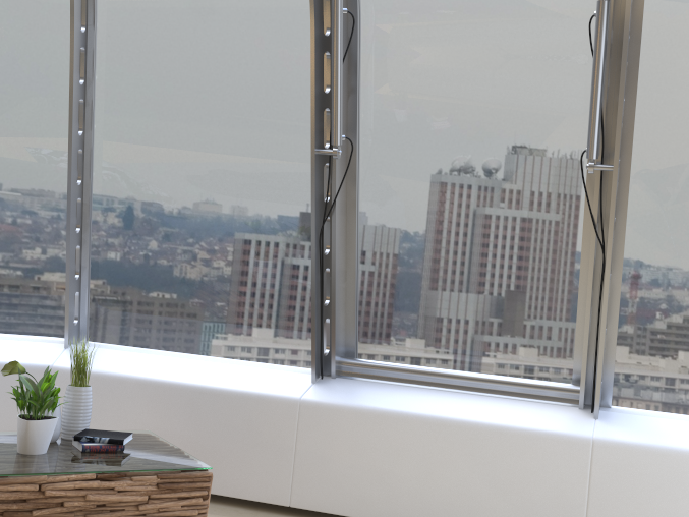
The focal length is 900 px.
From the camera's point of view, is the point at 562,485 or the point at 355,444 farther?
the point at 355,444

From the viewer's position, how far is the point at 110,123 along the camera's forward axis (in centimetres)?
546

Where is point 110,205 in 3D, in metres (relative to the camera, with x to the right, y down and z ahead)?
(-1.42, -0.33, 5.59)

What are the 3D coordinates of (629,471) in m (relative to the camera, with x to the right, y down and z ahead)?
(1.38, 1.03, 4.32)

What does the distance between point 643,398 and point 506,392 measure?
74 cm

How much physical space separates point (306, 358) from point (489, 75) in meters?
1.97

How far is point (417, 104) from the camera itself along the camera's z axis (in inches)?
190

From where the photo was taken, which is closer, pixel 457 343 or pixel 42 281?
pixel 457 343

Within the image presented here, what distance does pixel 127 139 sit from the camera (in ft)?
17.9

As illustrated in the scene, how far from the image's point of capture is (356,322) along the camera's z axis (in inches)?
206

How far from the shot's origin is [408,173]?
493cm

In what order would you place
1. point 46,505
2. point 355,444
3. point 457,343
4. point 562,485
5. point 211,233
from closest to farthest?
point 46,505, point 562,485, point 355,444, point 457,343, point 211,233

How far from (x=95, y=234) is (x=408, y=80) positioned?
222 cm

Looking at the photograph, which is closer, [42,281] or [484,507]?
[484,507]

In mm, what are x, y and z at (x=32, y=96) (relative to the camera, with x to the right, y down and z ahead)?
(-1833, -955, 5408)

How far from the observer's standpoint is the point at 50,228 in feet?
18.6

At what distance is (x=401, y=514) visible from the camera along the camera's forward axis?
466cm

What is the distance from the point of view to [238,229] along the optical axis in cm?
534

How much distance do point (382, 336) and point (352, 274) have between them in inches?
15.9

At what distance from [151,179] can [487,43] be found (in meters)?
2.16

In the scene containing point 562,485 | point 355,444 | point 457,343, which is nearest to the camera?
point 562,485

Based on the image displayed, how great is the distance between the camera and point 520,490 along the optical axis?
14.7 feet

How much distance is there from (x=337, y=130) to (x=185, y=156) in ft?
3.65
